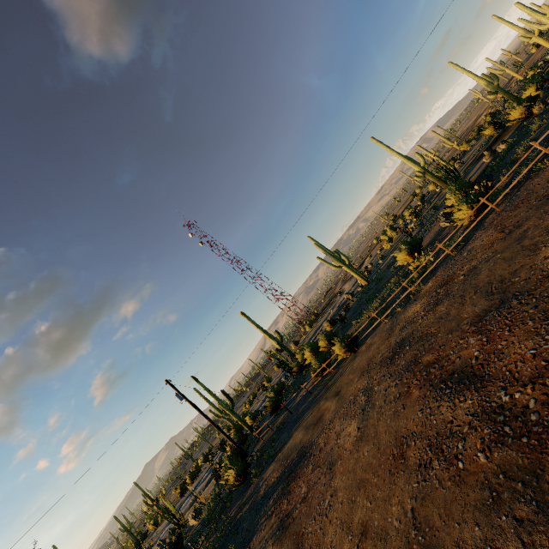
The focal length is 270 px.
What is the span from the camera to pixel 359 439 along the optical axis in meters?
8.55

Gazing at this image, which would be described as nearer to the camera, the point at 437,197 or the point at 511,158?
the point at 511,158

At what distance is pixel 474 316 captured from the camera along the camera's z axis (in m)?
7.67

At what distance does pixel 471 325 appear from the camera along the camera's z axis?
7449mm

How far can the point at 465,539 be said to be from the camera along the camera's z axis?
3.96m

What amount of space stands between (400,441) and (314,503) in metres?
3.85

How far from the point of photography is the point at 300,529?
8.12 metres

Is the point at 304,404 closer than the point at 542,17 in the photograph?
Yes

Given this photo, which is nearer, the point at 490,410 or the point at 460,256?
the point at 490,410

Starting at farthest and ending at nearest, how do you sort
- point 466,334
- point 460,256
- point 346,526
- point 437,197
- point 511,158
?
point 437,197 → point 511,158 → point 460,256 → point 466,334 → point 346,526

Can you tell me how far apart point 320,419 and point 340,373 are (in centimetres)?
346

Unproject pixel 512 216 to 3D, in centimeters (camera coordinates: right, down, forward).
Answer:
(914, -222, 1054)

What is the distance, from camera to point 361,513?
6.25 metres

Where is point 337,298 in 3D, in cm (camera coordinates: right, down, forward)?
(1697, 635, 7388)

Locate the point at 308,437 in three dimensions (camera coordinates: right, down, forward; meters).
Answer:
(1.67, 8.03, 13.55)

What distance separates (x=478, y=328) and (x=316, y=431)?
908 centimetres

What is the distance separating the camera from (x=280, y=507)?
10.5 metres

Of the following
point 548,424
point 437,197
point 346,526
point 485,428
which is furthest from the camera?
point 437,197

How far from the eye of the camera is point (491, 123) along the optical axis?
31.7 m

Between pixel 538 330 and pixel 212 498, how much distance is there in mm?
25027

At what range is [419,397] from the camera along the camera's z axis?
7281mm

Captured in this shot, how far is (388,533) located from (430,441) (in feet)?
6.31

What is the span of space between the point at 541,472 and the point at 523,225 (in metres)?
8.24
